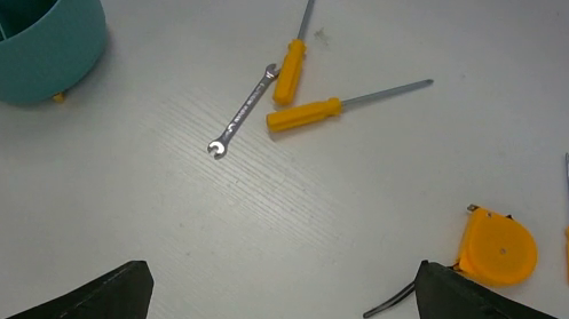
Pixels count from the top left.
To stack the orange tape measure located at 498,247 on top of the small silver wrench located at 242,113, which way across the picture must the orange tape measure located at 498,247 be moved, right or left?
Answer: left
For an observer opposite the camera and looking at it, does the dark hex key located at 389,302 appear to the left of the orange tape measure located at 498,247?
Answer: no
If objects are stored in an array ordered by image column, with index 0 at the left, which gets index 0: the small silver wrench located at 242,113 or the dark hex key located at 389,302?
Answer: the small silver wrench
